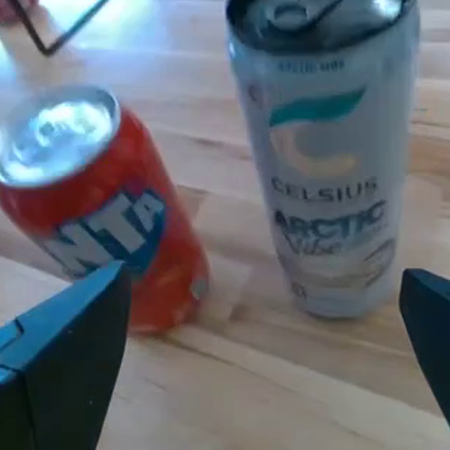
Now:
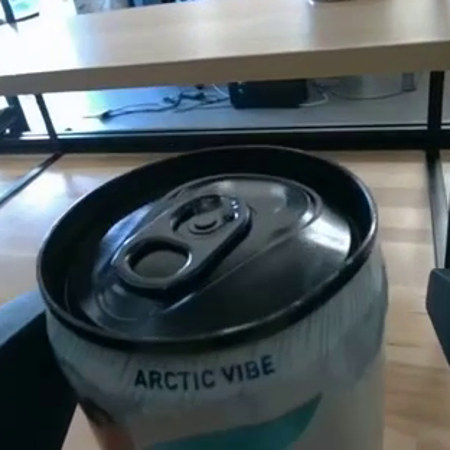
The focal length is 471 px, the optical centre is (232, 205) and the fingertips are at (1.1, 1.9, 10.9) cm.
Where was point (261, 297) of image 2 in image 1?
[344, 32]
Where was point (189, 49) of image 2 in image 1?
out of view
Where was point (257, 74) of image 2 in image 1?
out of view
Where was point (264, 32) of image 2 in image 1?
out of view
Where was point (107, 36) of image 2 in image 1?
out of view
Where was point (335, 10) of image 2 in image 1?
out of view
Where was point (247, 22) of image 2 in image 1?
out of view
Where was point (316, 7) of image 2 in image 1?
out of view
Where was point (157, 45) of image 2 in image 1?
out of view
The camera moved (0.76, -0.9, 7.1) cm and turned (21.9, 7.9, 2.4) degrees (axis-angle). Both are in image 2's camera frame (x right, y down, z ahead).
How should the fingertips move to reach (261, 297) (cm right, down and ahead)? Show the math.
Same point in image 1: (344, 32)
Lens distortion: small
Corrected for the turn = (344, 32) rotated by (-21.9, -7.9, -2.4) degrees = (269, 218)
Shift in y = 218 - 297 = -79 px
Pixels from centre = 218 - 205 = 13 px
Depth = (focal length * move down - pixels from centre * move ahead) / shift = (471 * (-0.9) - 13 * 7.1) / (-79) = (-423.9 - 92.3) / (-79) = -516.2 / (-79) = 6.5 cm
Right of the camera = (x - centre x) * depth / focal length = (261 - 232) * 6.5 / 471 = 0.4 cm
Down from the camera = (y - centre y) * depth / focal length = (297 - 205) * 6.5 / 471 = 1.3 cm
From the fingertips = (right, down, depth) - fingertips = (0.4, 1.3, 6.5) - (1.1, 1.9, 10.9) = (-0.7, -0.6, -4.4) cm
Between the fingers? no
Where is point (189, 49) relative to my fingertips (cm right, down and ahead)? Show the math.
Same point in image 1: out of view, so can't triangulate
Depth by eye ≈ 24.1 cm
Right of the camera = (x - centre x) * depth / focal length = (189 - 232) * 24.1 / 471 = -2.2 cm
Down from the camera = (y - centre y) * depth / focal length = (49 - 205) * 24.1 / 471 = -8.0 cm
From the fingertips = (right, down, depth) - fingertips = (-2.2, -8.0, 24.1) - (1.1, 1.9, 10.9) = (-3.3, -9.9, 13.2) cm
Between the fingers? no
